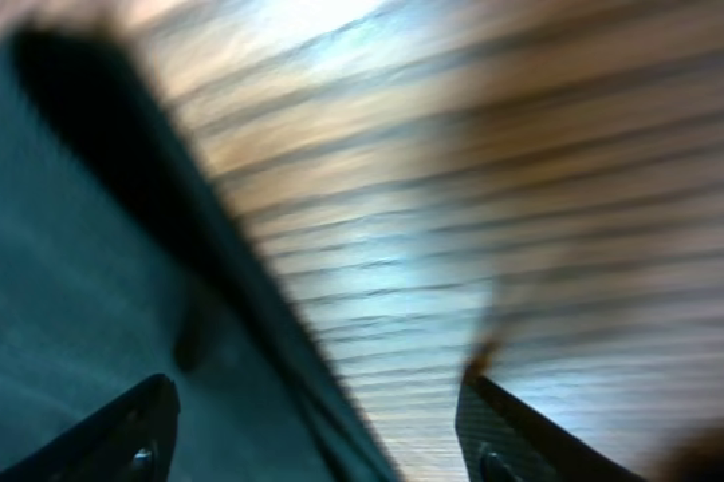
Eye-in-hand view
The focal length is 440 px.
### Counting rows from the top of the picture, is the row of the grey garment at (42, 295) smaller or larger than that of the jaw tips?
Smaller.

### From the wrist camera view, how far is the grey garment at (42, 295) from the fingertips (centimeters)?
About 7.7 cm.

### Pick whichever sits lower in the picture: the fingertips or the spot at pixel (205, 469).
The spot at pixel (205, 469).

